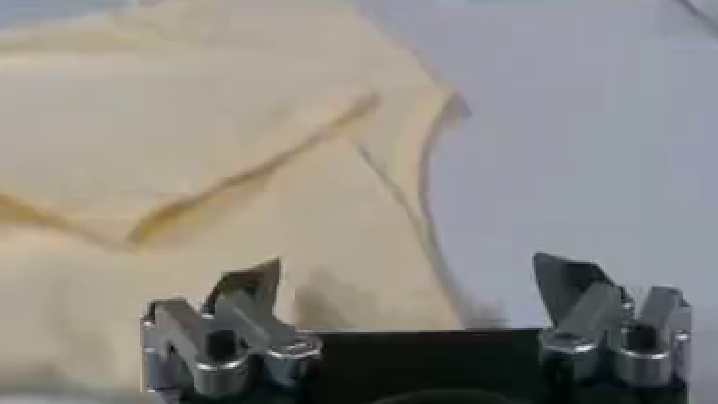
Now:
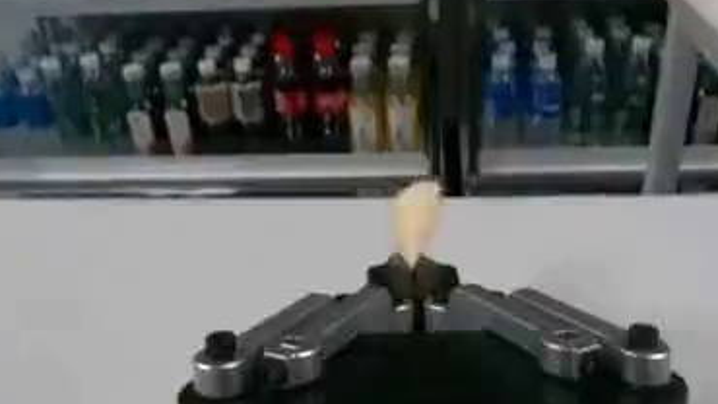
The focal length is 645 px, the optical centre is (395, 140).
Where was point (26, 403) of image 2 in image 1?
[67, 74]
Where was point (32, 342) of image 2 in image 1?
[64, 53]
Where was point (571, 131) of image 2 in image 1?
hidden
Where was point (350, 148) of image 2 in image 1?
hidden
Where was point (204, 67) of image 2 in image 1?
out of view
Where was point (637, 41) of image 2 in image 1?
out of view
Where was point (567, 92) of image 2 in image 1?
hidden
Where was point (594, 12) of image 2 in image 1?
out of view
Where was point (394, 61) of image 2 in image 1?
out of view
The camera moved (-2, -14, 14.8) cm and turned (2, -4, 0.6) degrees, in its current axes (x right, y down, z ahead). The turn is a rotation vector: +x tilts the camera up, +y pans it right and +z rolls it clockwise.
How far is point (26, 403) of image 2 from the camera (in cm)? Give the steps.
In image 1: (67, 74)
Lens distortion: small
Without the rotation = (67, 74) rotated by (-2, 4, -0.6) degrees = (122, 102)
Shift in y = 102 − 403 = -301 px
Pixels from centre = 102 − 140 = -38 px
Depth = (focal length × move down − pixels from centre × move ahead) ÷ shift = (645 × (-14) − (-38) × 14.8) ÷ (-301) = (-9030 − (-562.4)) ÷ (-301) = -8467.6 ÷ (-301) = 28.1 cm
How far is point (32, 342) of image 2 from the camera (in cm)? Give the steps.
In image 1: (64, 53)
Lens distortion: small
Without the rotation = (64, 53) rotated by (-2, 4, -0.6) degrees = (119, 81)
Shift in y = 81 − 342 = -261 px
Pixels from centre = 81 − 140 = -59 px
Depth = (focal length × move down − pixels from centre × move ahead) ÷ shift = (645 × (-14) − (-59) × 14.8) ÷ (-261) = (-9030 − (-873.2)) ÷ (-261) = -8156.8 ÷ (-261) = 31.3 cm
